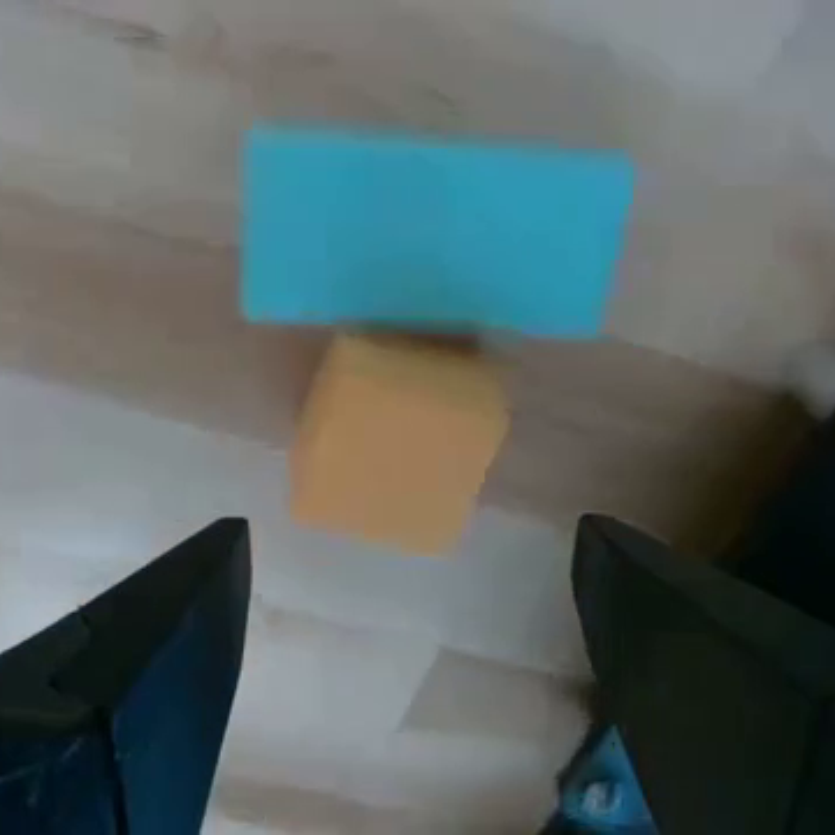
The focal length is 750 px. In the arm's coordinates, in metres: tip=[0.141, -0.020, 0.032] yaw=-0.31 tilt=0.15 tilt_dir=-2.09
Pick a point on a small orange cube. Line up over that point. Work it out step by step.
Small orange cube: at (397, 437)
Going straight down, the gripper lands at: (410, 476)
Error right in the image ≈ -0.002 m
Error up in the image ≈ 0.007 m
Image right, in the arm's axes = (cos(yaw), sin(yaw)) = (cos(-0.31), sin(-0.31)) = (0.952, -0.305)
Image up, in the arm's axes = (-sin(yaw), cos(yaw)) = (0.305, 0.952)
Move = error right × image right + error up × image up = -0.002 × (0.952, -0.305) + 0.007 × (0.305, 0.952) = (0.000, 0.007) m
Target = tip + move = (0.141, -0.020) + (0.000, 0.007) = (0.141, -0.013) m
Distance to move = √(0.000² + 0.007²) = 0.007 m
Lined up to begin with (within 0.02 m)? 0.007 < 0.02, so yes
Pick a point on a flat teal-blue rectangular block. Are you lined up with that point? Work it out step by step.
Flat teal-blue rectangular block: at (432, 228)
Going straight down, the gripper lands at: (410, 476)
Error right in the image ≈ 0.003 m
Error up in the image ≈ 0.038 m
Image right, in the arm's axes = (cos(yaw), sin(yaw)) = (cos(-0.31), sin(-0.31)) = (0.952, -0.305)
Image up, in the arm's axes = (-sin(yaw), cos(yaw)) = (0.305, 0.952)
Move = error right × image right + error up × image up = 0.003 × (0.952, -0.305) + 0.038 × (0.305, 0.952) = (0.014, 0.035) m
Target = tip + move = (0.141, -0.020) + (0.014, 0.035) = (0.155, 0.015) m
Distance to move = √(0.014² + 0.035²) = 0.038 m
Lined up (within 0.02 m)? 0.038 ≥ 0.02, so no
